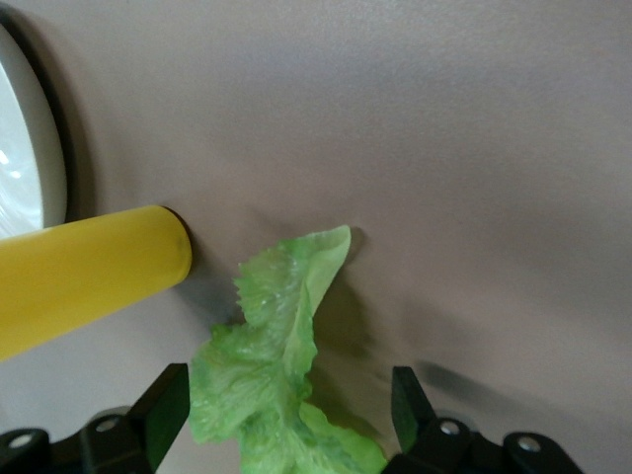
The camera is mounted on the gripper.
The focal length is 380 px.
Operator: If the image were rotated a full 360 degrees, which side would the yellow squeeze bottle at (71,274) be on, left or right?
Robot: Left.
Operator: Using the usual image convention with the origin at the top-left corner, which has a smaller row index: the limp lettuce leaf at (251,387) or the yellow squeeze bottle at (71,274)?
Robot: The yellow squeeze bottle.
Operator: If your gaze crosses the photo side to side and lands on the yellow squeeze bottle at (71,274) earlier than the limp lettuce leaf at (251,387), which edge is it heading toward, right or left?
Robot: Right.
